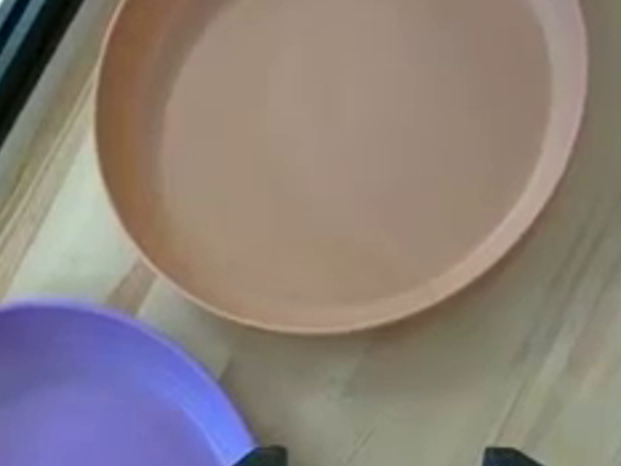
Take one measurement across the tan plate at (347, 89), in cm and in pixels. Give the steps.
Physical span ≈ 18.6 cm
Opposite edges: (97, 93), (585, 93)
Span in the image = 585 - 97 = 488 px
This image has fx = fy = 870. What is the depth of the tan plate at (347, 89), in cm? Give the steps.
Depth = focal length * physical span / span in the image = 870 * 18.6 / 488 = 33.2 cm
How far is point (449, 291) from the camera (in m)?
0.304
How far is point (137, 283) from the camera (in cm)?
34.6
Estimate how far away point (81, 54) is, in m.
0.369
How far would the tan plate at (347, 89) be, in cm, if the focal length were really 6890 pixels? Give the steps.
Depth = focal length * physical span / span in the image = 6890 * 18.6 / 488 = 262.6 cm
